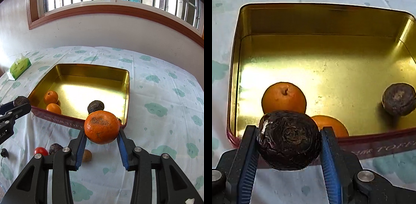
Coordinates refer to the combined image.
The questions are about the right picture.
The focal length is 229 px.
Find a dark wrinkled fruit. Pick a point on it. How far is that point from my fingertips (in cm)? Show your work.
Where the fingertips would meet: pixel (288, 132), depth ≈ 13.1 cm
Dark wrinkled fruit: pixel (289, 140), depth ≈ 10.6 cm
Forward = object depth − fingertip depth = 10.6 − 13.1 = -2.5 cm
Right of the fingertips ≈ 0.1 cm
Down from the fingertips ≈ -0.3 cm
Distance = √(forward² + right² + down²) = √((-2.5)² + 0.1² + (-0.3)²) = 2.5 cm
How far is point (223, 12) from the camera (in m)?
0.34
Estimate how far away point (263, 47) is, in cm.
28.6
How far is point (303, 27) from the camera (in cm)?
29.8
